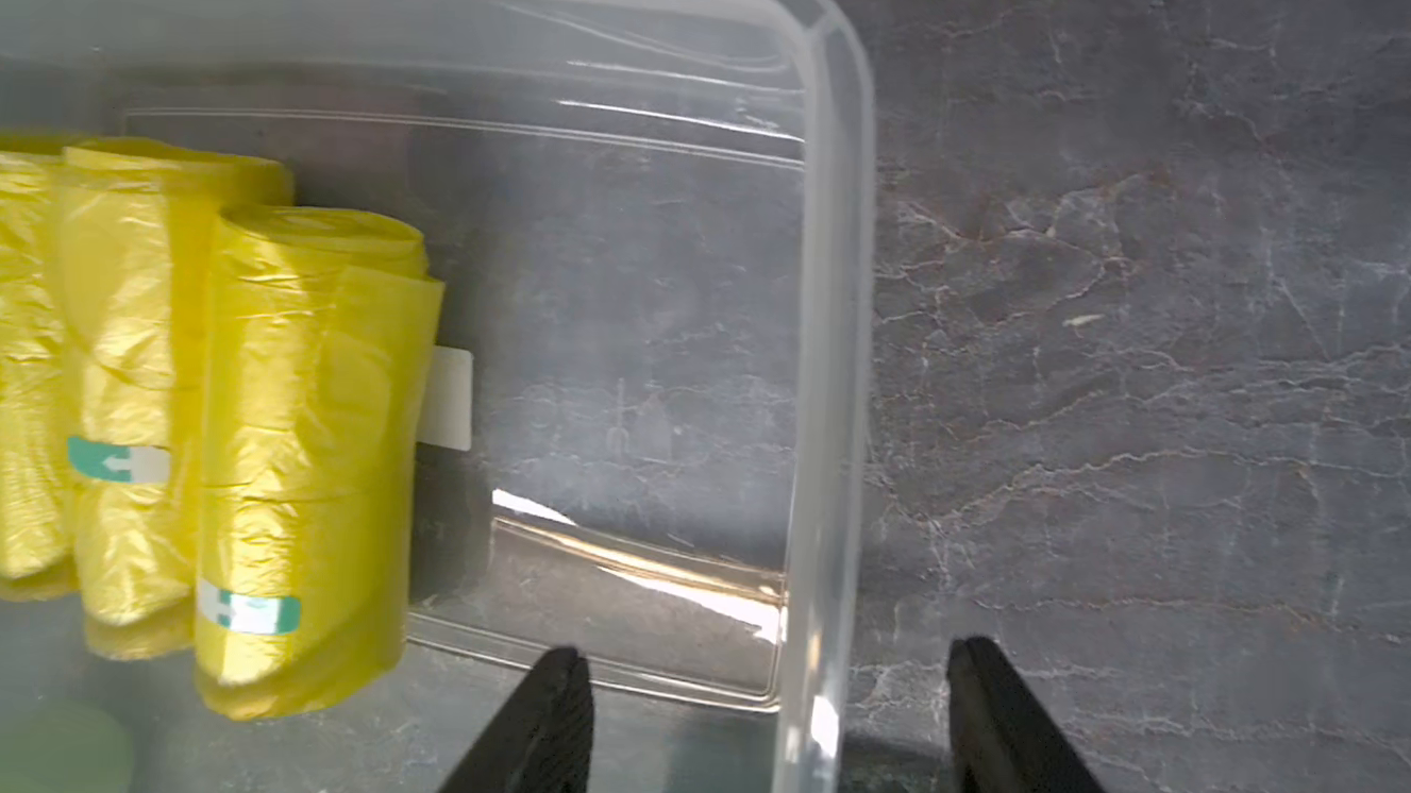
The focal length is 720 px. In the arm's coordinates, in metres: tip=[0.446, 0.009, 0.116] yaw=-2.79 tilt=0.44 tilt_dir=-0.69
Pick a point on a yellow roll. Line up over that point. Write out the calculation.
Yellow roll: pixel (328, 297)
Where the gripper would land: (856, 458)
Error right in the image ≈ -0.126 m
Error up in the image ≈ 0.042 m
Image right, in the arm's axes = (cos(yaw), sin(yaw)) = (cos(-2.79), sin(-2.79)) = (-0.939, -0.344)
Image up, in the arm's axes = (-sin(yaw), cos(yaw)) = (0.344, -0.939)
Move = error right × image right + error up × image up = -0.126 × (-0.939, -0.344) + 0.042 × (0.344, -0.939) = (0.133, 0.004) m
New position = tip + move = (0.446, 0.009) + (0.133, 0.004) = (0.579, 0.013) m
Distance to move = √(0.133² + 0.004²) = 0.133 m
Already lined up (within 0.02 m)? 0.133 ≥ 0.02, so no
